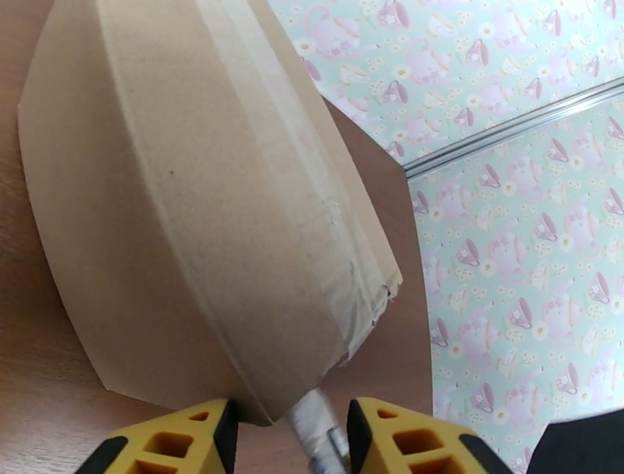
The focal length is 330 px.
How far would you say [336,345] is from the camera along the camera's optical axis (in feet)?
0.372

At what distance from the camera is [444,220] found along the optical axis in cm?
72.8

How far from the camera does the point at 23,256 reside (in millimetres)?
164

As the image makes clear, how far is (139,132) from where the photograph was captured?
0.081m

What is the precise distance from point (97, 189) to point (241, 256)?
0.056 meters

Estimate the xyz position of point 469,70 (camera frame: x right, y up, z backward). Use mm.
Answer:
(345, 345, -504)

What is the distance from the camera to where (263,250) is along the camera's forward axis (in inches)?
4.01

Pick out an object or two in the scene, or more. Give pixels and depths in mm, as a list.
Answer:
- express box (180,195): 87 mm

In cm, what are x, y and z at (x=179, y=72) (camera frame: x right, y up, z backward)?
(-3.9, 5.8, -9.5)

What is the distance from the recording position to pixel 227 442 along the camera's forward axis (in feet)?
0.247

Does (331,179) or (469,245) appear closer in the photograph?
(331,179)

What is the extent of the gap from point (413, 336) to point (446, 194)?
379 millimetres

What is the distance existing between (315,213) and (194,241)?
0.053 metres

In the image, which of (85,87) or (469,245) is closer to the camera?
(85,87)

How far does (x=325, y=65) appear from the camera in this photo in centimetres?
52.7

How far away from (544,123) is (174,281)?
850mm

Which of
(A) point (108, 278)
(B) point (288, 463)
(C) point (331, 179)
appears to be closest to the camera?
(A) point (108, 278)

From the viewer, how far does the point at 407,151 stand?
0.762 meters
